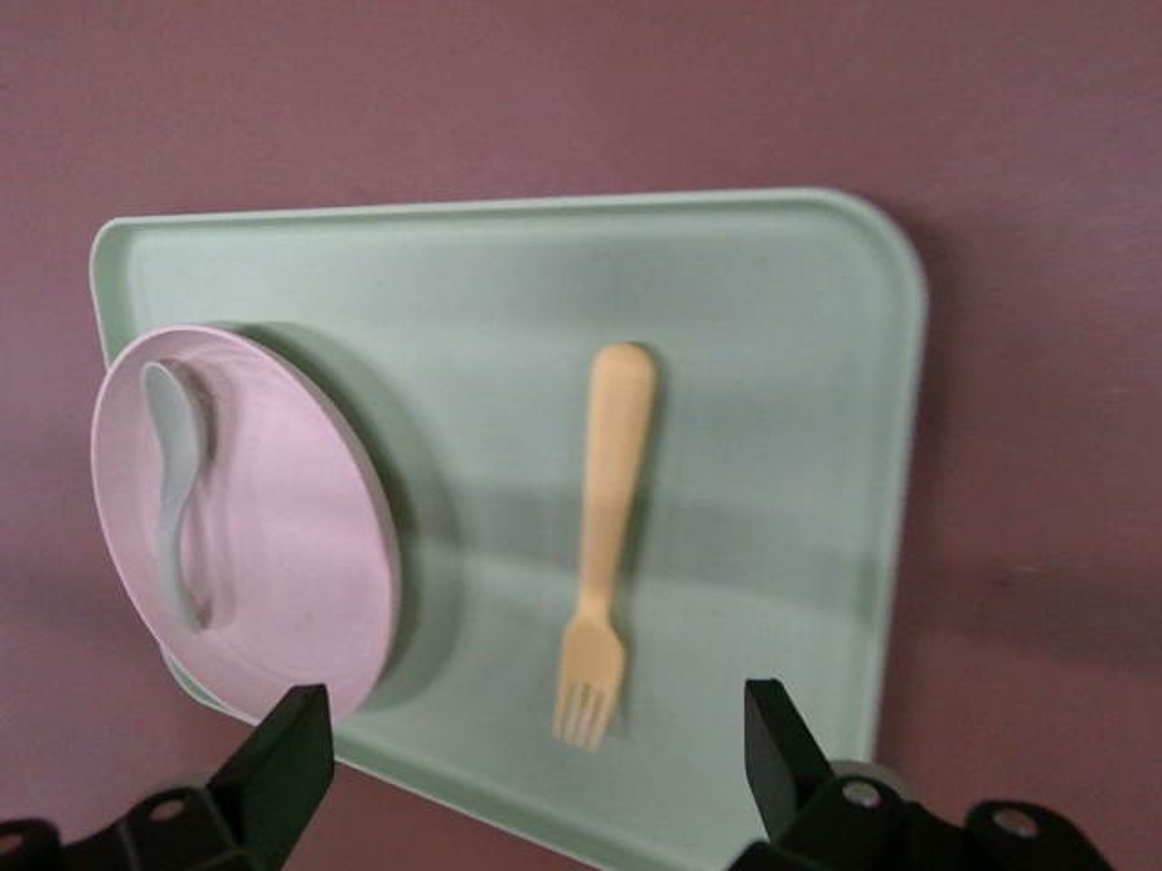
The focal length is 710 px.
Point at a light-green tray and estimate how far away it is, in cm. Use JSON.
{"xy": [763, 363], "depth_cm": 21.9}
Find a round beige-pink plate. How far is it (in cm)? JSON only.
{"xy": [293, 545], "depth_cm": 33.6}
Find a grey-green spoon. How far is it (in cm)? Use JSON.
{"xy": [178, 492], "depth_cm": 33.8}
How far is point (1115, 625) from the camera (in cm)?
19.5
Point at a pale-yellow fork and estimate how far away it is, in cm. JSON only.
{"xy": [605, 545], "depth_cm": 25.7}
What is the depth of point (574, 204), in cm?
23.0
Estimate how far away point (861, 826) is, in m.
0.10
